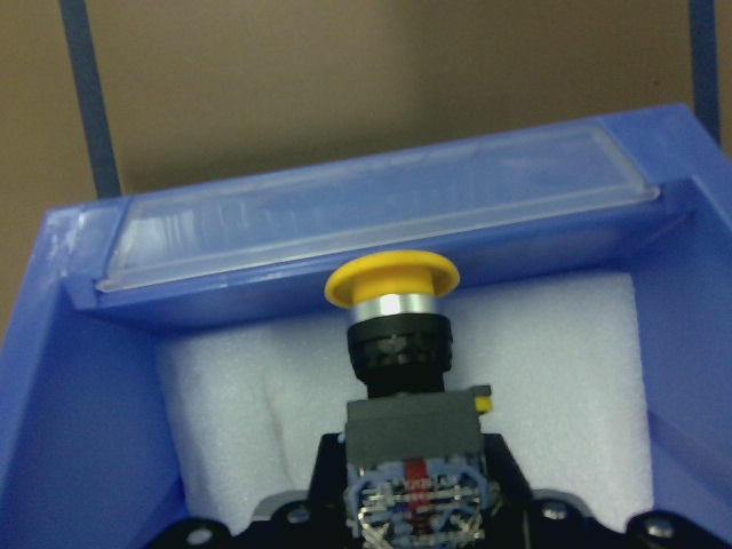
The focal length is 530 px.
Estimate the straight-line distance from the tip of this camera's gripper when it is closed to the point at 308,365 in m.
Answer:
0.054

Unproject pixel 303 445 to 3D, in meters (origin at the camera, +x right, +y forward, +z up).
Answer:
(-0.024, 0.195, -0.062)

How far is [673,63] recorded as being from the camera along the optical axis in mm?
207

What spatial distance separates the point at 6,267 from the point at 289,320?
0.124 m

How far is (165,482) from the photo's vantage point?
18.8 cm

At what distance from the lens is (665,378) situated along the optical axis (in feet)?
0.578

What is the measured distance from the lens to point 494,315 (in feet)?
0.624

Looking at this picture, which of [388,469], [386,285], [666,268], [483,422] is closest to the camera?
[388,469]

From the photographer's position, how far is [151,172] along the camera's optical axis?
0.212m

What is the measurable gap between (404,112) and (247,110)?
0.203ft

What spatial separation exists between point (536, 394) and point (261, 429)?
0.101 metres

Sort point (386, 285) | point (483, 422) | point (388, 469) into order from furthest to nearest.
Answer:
point (483, 422), point (386, 285), point (388, 469)

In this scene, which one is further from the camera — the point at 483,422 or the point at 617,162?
the point at 483,422

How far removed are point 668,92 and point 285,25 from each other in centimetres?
15.3

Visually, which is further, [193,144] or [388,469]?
[193,144]

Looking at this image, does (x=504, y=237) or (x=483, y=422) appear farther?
(x=483, y=422)

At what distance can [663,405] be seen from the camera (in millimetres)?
180

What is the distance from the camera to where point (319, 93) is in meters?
0.209

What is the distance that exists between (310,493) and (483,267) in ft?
0.290

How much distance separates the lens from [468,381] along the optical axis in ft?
0.631

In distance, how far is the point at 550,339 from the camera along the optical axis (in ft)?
0.625

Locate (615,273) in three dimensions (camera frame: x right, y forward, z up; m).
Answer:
(0.088, 0.188, 0.001)

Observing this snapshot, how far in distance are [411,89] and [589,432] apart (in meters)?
0.146

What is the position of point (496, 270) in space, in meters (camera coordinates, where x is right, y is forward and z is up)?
(0.042, 0.176, 0.002)

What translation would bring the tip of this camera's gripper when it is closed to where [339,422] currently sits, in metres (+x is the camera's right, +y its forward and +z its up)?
(-0.023, 0.034, 0.004)

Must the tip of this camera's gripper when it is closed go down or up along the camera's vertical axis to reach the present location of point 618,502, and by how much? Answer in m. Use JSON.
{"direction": "down", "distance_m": 0.026}

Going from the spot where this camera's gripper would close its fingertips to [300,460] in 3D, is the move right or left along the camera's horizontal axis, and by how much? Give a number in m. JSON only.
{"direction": "left", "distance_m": 0.038}
